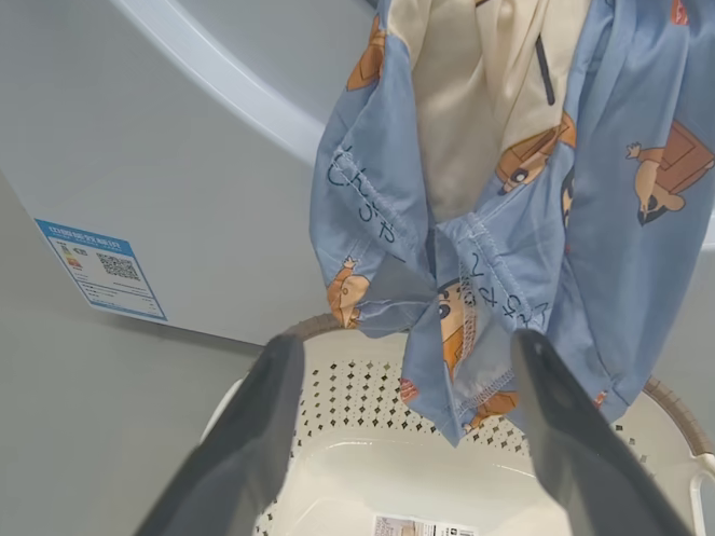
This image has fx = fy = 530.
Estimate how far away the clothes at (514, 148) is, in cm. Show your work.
True span: about 16.6 cm
Edges: (343, 90), (710, 215)
Span in the image = sqrt((710 - 343)^2 + (215 - 90)^2) = 388 px
Distance from the camera = focal length * true span / span in the image = 530 * 16.6 / 388 = 22.7 cm
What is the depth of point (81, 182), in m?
0.318
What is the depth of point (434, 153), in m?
0.235
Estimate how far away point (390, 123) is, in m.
0.213
